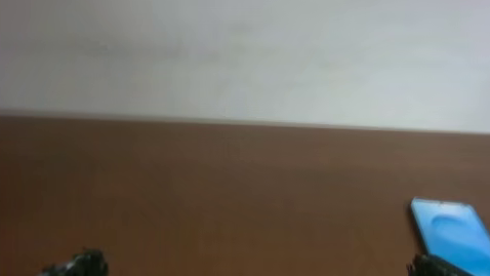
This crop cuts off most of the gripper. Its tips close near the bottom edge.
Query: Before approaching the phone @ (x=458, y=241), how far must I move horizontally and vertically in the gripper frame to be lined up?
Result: Move 0.212m to the right and 0.175m down.
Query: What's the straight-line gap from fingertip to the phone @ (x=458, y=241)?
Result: About 0.346m from the phone @ (x=458, y=241).
